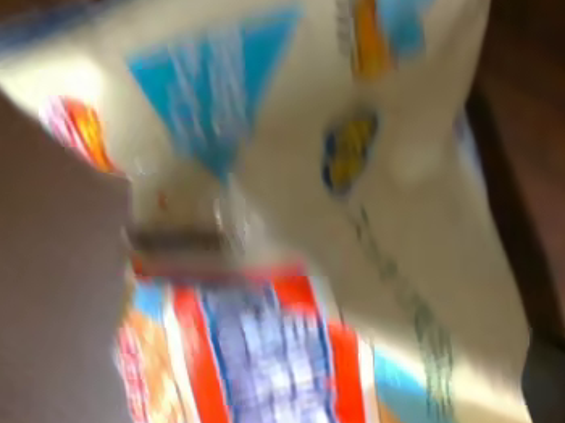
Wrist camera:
Input: Move the jaws to point at the snack bag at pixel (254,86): how far each way, in inches? No need to be exact. Format: JSON Use signs: + is right and down.
Output: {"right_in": 0, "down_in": -2}
